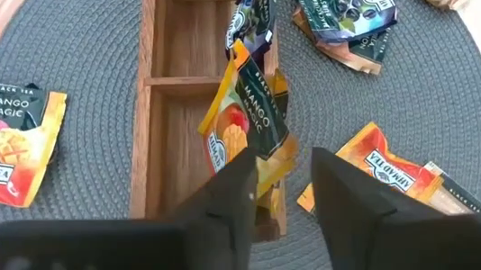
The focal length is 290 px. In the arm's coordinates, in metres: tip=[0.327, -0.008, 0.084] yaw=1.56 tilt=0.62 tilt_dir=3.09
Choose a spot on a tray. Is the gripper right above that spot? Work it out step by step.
Tray: pixel (144, 99)
Where the gripper would land: (285, 160)
Gap right in the picture ≈ -0.071 m
Gap up in the picture ≈ 0.035 m
Picture right, in the arm's axes = (cos(yaw), sin(yaw)) = (cos(1.56), sin(1.56)) = (0.011, 1.000)
Picture up, in the arm's axes = (-sin(yaw), cos(yaw)) = (-1.000, 0.011)
Move = gap right * picture right + gap up * picture up = -0.071 * (0.011, 1.000) + 0.035 * (-1.000, 0.011) = (-0.036, -0.071) m
New position = tip + move = (0.327, -0.008) + (-0.036, -0.071) = (0.291, -0.079) m
Length of the move = sqrt((-0.036)^2 + (-0.071)^2) = 0.080 m
Lined up (within 0.02 m)? 0.080 >= 0.02, so no
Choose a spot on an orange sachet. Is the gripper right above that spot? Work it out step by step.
Orange sachet: pixel (248, 121)
Where the gripper would land: (285, 160)
Gap right in the picture ≈ -0.015 m
Gap up in the picture ≈ 0.019 m
Picture right, in the arm's axes = (cos(yaw), sin(yaw)) = (cos(1.56), sin(1.56)) = (0.011, 1.000)
Picture up, in the arm's axes = (-sin(yaw), cos(yaw)) = (-1.000, 0.011)
Move = gap right * picture right + gap up * picture up = -0.015 * (0.011, 1.000) + 0.019 * (-1.000, 0.011) = (-0.019, -0.015) m
New position = tip + move = (0.327, -0.008) + (-0.019, -0.015) = (0.308, -0.023) m
Length of the move = sqrt((-0.019)^2 + (-0.015)^2) = 0.024 m
Lined up (within 0.02 m)? 0.024 >= 0.02, so no
